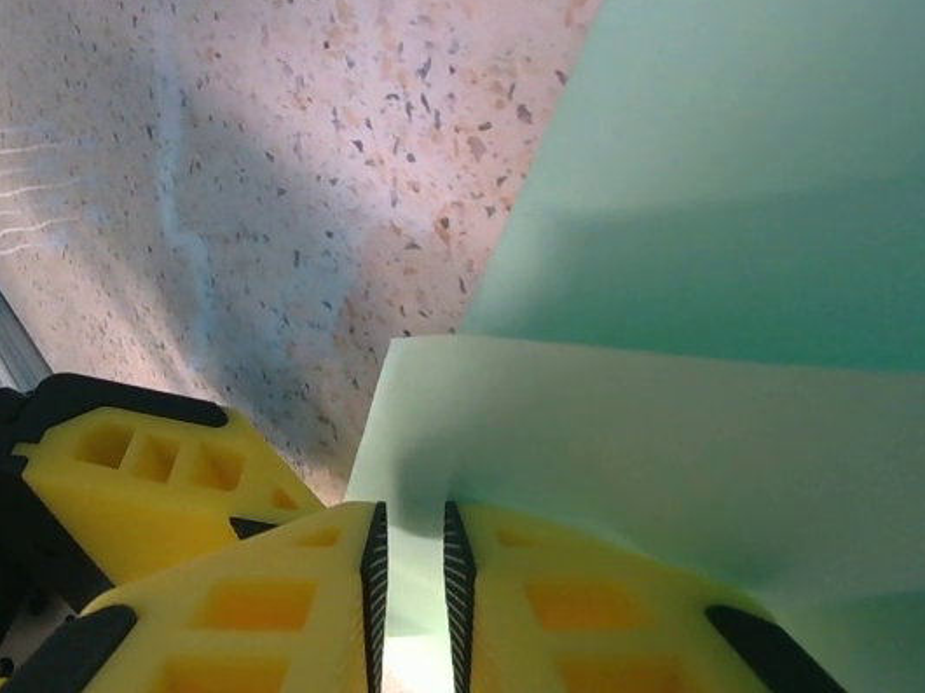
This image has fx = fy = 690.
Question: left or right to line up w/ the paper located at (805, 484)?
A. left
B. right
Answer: B

